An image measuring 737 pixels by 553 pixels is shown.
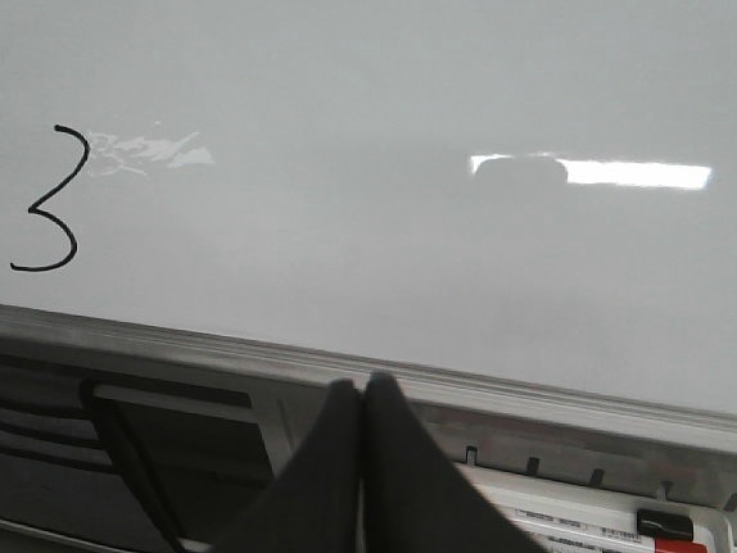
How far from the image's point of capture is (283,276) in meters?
0.331

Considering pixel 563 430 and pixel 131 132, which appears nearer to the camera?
pixel 563 430

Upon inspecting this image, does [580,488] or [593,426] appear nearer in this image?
[593,426]

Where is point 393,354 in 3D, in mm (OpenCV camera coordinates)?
(13, 40, 325)

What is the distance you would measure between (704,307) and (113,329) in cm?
30.5

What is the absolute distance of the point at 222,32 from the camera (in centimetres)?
31.4

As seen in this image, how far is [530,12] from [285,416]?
294 millimetres

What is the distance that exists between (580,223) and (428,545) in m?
0.248

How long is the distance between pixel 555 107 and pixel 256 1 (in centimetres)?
15.4

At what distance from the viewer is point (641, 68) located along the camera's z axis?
270 mm

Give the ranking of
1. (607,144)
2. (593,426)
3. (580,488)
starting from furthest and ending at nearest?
(580,488)
(593,426)
(607,144)

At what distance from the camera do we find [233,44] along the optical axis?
31.4 cm

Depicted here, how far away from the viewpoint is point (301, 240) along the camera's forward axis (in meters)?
0.325

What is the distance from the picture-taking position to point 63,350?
378mm

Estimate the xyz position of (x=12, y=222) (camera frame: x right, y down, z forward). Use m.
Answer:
(-0.207, -0.031, 0.366)

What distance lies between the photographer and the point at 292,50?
0.307 m

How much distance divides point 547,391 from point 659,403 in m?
0.050

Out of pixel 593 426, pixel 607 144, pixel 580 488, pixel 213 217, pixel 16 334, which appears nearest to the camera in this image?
pixel 607 144

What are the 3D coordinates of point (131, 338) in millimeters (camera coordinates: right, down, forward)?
(-134, 35, 357)

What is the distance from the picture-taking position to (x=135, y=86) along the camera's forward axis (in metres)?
0.332

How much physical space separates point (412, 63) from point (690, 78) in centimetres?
12.0

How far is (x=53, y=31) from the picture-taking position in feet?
1.111

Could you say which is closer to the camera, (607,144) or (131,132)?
(607,144)
